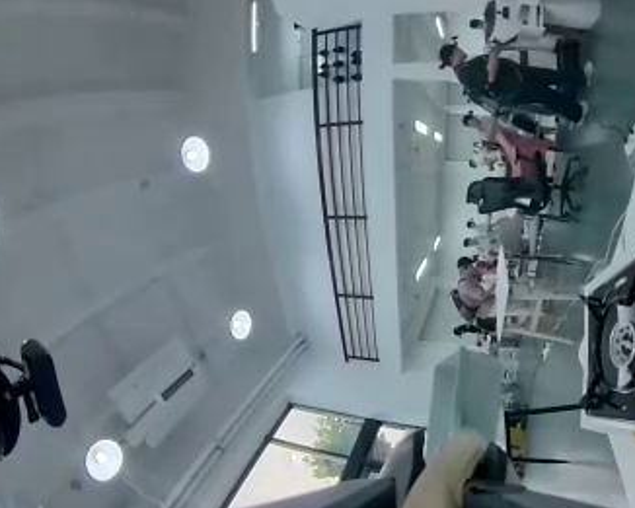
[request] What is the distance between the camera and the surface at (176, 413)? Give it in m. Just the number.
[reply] 4.33
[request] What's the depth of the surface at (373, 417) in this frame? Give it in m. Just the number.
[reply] 4.67
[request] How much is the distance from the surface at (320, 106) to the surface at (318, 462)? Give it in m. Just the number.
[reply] 5.86
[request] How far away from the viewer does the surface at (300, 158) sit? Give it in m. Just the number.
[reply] 5.26
